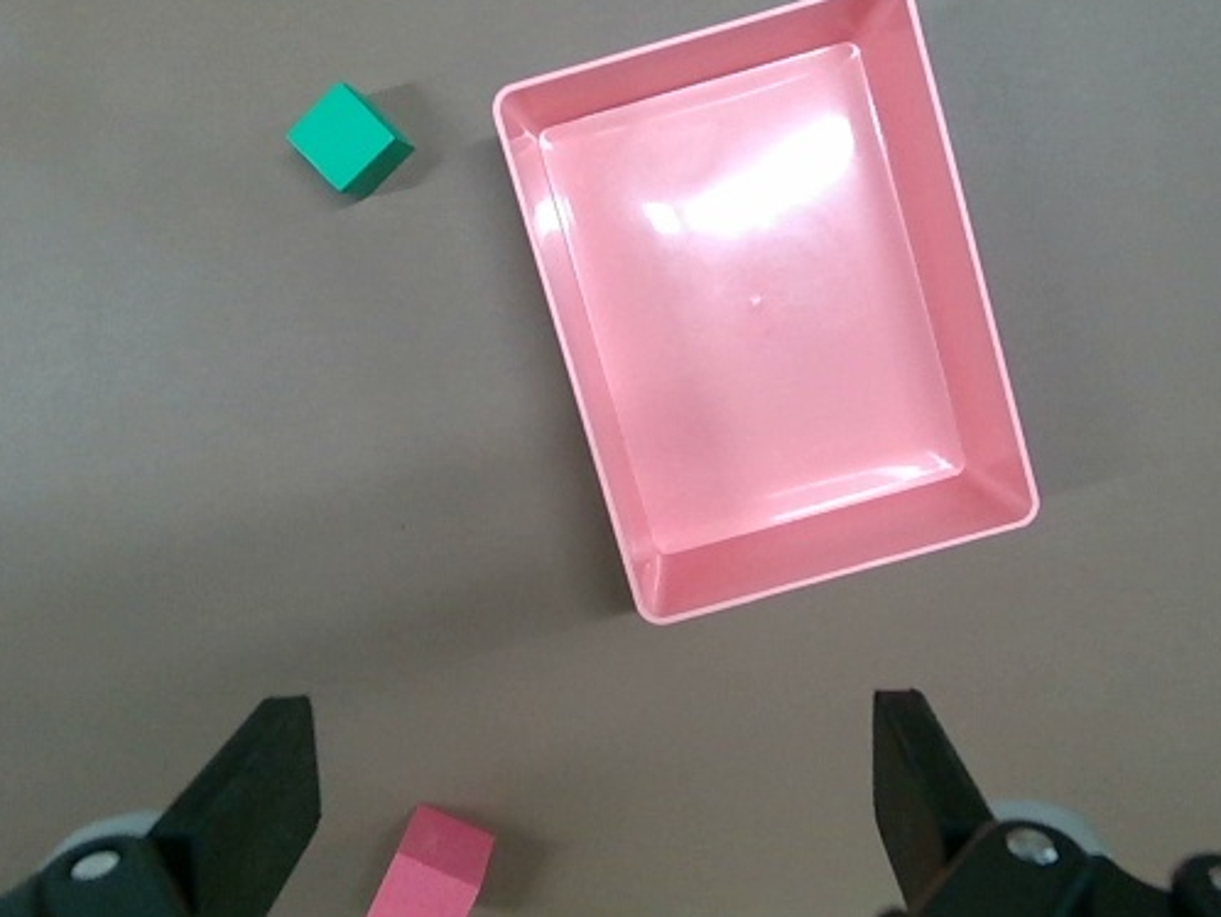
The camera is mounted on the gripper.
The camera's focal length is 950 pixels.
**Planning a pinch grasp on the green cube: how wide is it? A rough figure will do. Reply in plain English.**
Around 0.06 metres, I'd say.

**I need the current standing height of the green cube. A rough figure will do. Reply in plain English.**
I'd say 0.05 metres.

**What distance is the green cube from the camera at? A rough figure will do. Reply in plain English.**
About 0.58 metres from the camera.

